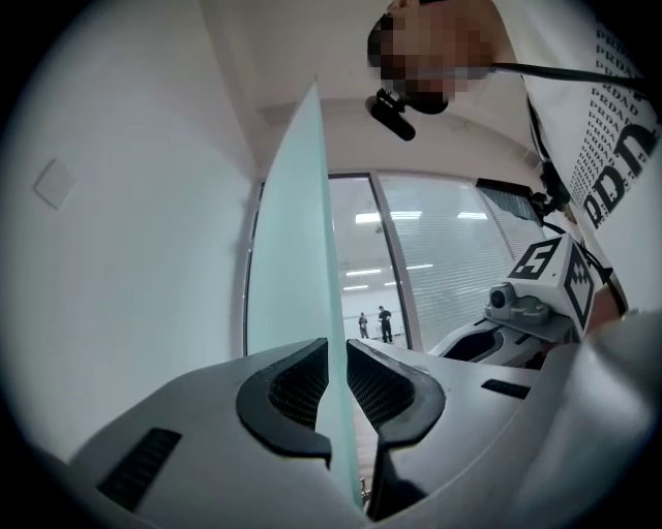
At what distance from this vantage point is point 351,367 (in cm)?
8.8

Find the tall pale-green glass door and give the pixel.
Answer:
(295, 239)

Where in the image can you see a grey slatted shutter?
[455,270]

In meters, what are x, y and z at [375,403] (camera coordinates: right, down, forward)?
(0.023, 0.075, 0.065)

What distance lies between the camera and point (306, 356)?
0.075 m

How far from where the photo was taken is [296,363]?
67 mm

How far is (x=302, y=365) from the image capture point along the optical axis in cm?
7.0

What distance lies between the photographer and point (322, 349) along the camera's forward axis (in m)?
0.089

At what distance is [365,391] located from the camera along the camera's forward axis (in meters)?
0.074

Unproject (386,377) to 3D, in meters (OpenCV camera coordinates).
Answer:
(0.025, 0.052, 0.060)

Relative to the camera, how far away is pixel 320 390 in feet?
0.278

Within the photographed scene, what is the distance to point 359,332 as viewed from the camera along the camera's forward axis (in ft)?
2.762
